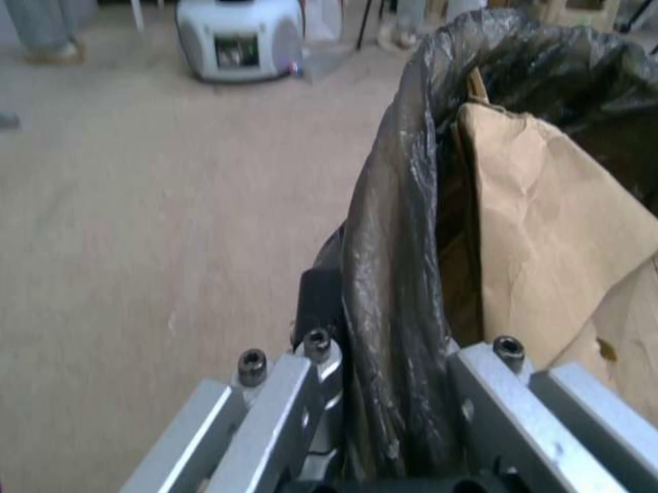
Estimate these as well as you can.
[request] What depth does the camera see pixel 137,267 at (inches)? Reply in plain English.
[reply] The depth is 28.8 inches.
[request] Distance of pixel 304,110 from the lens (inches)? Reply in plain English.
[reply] Its depth is about 50.5 inches.
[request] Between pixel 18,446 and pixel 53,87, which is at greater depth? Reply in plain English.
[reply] It's pixel 53,87.
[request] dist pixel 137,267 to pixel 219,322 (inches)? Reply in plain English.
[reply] ~9.4 inches
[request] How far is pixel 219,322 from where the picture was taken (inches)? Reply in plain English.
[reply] Around 25.4 inches.
